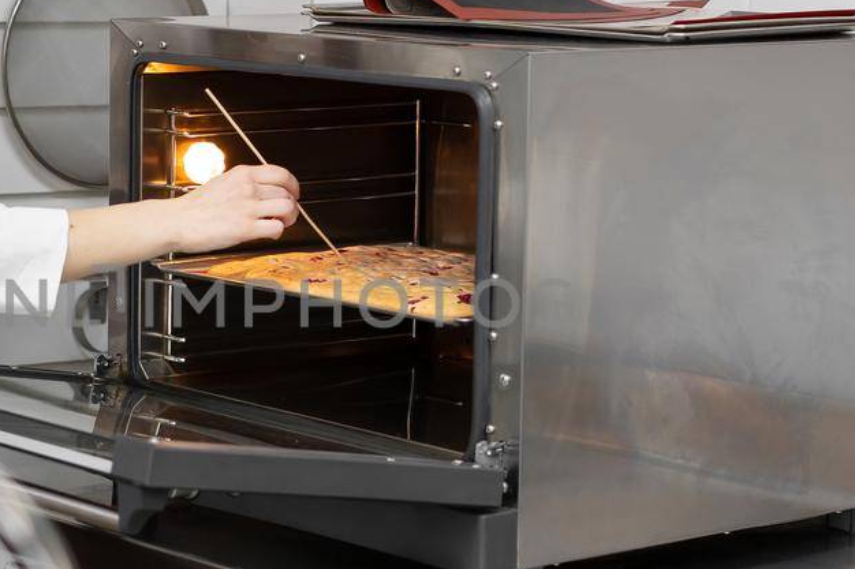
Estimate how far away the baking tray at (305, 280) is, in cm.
195.0
